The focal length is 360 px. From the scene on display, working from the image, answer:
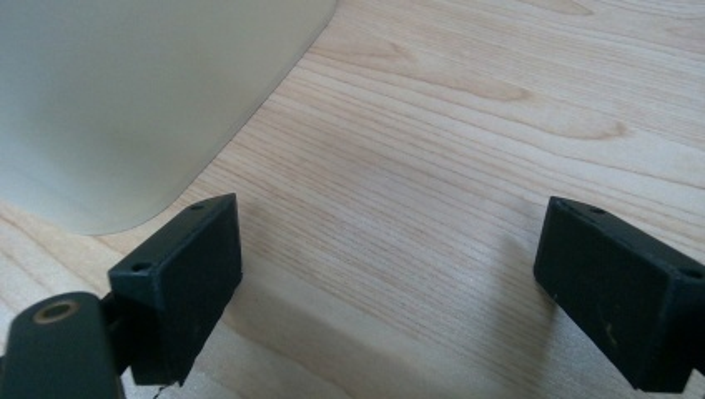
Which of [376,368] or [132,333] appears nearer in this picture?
[132,333]

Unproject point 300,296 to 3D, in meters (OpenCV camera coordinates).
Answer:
(-0.014, 0.026, 0.098)

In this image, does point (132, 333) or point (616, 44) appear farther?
point (616, 44)

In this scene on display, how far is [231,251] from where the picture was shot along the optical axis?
85 mm

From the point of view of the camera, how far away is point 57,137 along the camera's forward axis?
75 mm

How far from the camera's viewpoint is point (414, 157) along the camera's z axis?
11.8cm

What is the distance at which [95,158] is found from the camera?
0.084m

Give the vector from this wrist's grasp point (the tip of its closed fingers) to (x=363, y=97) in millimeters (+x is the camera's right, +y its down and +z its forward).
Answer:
(-5, -43, 18)

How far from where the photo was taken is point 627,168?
0.114 metres

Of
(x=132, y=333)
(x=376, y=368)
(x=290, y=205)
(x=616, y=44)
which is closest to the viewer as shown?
(x=132, y=333)

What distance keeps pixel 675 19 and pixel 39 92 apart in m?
0.212

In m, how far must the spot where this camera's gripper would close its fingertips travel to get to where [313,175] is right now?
0.025

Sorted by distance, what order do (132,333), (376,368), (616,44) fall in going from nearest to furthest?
(132,333), (376,368), (616,44)

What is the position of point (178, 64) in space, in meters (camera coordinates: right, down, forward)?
(-0.042, -0.033, 0.087)

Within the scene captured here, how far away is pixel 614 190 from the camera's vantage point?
111 millimetres

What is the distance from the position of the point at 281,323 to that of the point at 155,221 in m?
0.050

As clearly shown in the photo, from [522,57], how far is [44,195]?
158mm

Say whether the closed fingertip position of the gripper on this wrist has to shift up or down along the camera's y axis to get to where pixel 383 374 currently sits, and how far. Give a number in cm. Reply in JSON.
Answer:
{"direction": "down", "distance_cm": 3.7}

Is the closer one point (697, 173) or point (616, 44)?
point (697, 173)

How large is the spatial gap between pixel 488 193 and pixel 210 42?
9.0 centimetres

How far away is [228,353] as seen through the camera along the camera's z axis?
0.299ft

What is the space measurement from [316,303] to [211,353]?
0.095 feet

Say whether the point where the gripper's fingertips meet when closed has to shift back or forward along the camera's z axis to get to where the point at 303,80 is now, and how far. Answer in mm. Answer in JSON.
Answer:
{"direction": "forward", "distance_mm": 22}

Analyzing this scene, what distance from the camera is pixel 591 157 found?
117 mm

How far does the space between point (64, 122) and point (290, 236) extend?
0.192ft

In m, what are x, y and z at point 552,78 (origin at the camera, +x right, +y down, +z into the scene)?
(0.074, -0.044, 0.133)

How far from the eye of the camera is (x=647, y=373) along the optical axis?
0.060 m
